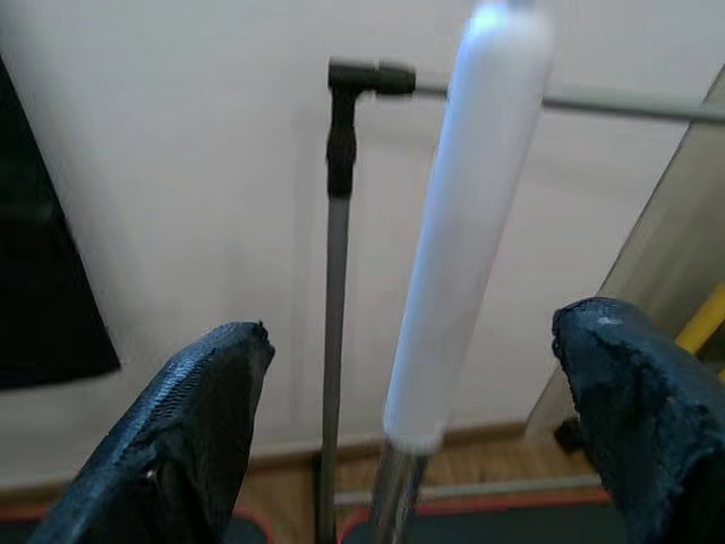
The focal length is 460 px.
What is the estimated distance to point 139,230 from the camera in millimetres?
515

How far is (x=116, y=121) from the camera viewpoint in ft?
1.45

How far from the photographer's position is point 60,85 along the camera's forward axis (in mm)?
411

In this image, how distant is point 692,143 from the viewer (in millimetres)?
677

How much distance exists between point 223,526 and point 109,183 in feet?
1.59

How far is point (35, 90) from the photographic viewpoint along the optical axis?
0.41 meters

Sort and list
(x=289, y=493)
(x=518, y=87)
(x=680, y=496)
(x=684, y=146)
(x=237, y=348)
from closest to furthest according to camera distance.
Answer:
(x=680, y=496) < (x=237, y=348) < (x=518, y=87) < (x=684, y=146) < (x=289, y=493)

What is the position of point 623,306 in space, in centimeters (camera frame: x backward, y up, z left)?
(-8.6, -0.7, -4.9)

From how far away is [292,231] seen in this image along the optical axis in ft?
1.83

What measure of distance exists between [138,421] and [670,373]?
81 mm

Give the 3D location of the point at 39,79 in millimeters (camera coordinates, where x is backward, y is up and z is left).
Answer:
(-403, 166, 286)

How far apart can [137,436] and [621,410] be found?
7.2 centimetres

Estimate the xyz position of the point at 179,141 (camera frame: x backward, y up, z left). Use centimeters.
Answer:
(-47.1, 13.0, 18.9)

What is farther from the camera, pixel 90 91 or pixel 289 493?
pixel 289 493

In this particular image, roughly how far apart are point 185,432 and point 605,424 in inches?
2.63

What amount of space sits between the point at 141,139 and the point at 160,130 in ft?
0.07

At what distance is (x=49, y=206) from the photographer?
0.46m

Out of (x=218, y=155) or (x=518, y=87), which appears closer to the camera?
(x=518, y=87)

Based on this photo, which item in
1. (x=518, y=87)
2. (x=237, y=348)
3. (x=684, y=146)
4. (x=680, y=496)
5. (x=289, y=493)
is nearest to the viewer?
(x=680, y=496)

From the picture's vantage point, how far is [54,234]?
0.48m

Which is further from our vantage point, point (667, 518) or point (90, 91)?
point (90, 91)

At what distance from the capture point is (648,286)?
0.88m
